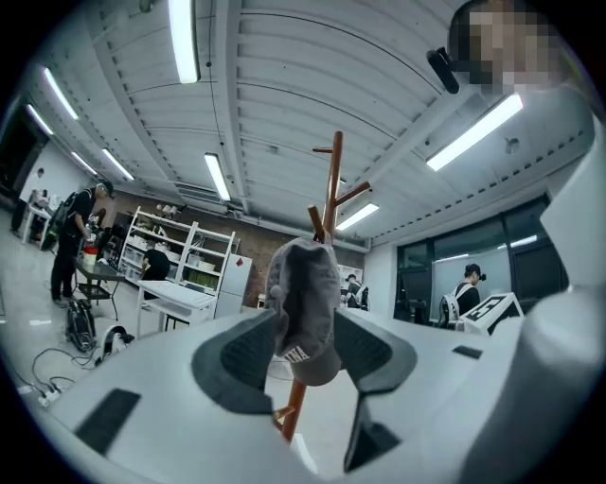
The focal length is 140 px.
In terms of distance to the camera, between the surface at x=409, y=126 and the cap at x=305, y=308 the larger belongs to the surface at x=409, y=126.
In terms of distance to the camera, between the surface at x=295, y=333 and the surface at x=424, y=275 the larger belongs to the surface at x=424, y=275.
In terms of distance to the camera, between the surface at x=355, y=115 and the surface at x=275, y=189 the larger belongs to the surface at x=275, y=189.
In terms of distance to the camera, between the surface at x=301, y=136 and the surface at x=295, y=192 the larger belongs to the surface at x=295, y=192.
The cap at x=305, y=308 and the surface at x=275, y=189 are 2.6 m apart.
